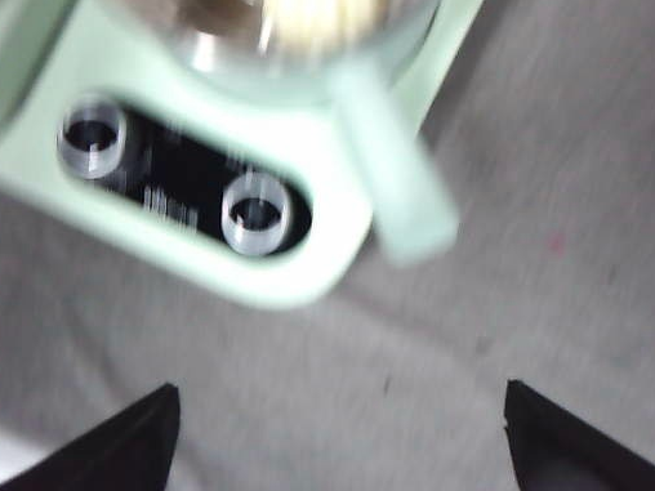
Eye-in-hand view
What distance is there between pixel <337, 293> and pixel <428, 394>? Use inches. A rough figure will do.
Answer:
About 3 in.
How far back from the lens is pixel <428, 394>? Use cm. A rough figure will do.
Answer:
About 34 cm.
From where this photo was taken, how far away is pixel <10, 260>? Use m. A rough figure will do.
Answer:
About 0.35 m.
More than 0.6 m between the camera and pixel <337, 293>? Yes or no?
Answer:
No.
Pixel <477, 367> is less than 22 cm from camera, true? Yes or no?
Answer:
No.
